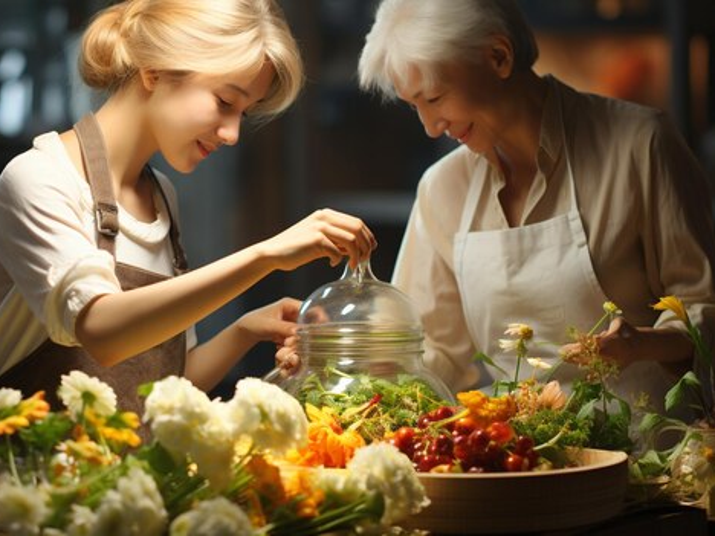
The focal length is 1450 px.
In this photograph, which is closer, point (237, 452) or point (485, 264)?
point (237, 452)

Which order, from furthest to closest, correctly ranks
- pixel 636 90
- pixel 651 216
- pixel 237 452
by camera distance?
pixel 636 90 > pixel 651 216 > pixel 237 452

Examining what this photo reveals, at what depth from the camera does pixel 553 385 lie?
2.23 meters

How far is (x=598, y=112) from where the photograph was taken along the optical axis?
2.94m

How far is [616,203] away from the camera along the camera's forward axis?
2.83 meters

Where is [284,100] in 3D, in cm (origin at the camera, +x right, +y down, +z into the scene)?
(-13, -30, 255)

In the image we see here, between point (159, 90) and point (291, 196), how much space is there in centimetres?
306

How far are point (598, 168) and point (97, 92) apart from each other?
100cm

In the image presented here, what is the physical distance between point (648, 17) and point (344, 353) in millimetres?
3385

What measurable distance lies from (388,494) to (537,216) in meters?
1.36

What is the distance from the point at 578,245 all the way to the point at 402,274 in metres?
0.43

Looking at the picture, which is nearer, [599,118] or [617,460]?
[617,460]

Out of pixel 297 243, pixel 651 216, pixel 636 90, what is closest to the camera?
pixel 297 243

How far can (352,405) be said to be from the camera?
81.2 inches

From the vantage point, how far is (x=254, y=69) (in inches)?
94.6

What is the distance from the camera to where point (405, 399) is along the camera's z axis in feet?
6.86

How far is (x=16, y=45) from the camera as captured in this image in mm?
4855

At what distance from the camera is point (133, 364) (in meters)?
2.47

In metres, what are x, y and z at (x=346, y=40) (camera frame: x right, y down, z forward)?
(-0.04, -0.88, 5.58)

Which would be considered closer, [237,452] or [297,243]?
[237,452]

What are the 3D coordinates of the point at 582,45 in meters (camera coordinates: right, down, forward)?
(0.82, -0.81, 5.31)

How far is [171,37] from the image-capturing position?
238 cm

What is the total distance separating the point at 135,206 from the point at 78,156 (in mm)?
155
